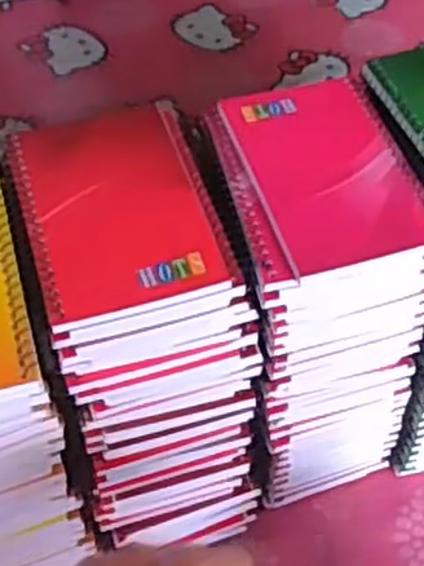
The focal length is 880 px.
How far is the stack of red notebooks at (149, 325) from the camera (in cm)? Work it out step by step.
Opposite edges: (109, 113), (191, 543)
Actual size ≈ 25.3 cm
Size in pixels = √((191 - 109)² + (543 - 113)²) = 438 px
Distance = focal length × actual size / size in pixels = 880 × 25.3 / 438 = 50.8 cm
